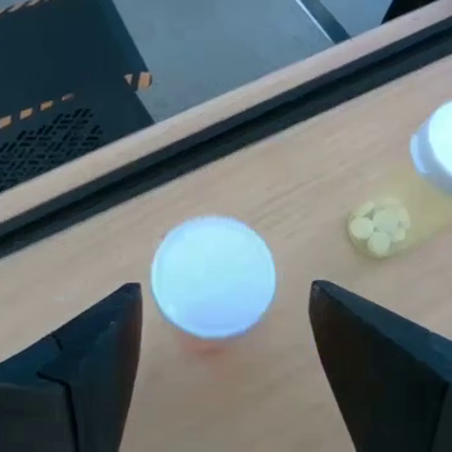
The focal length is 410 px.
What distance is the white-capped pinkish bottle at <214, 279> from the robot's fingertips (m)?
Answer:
0.029 meters
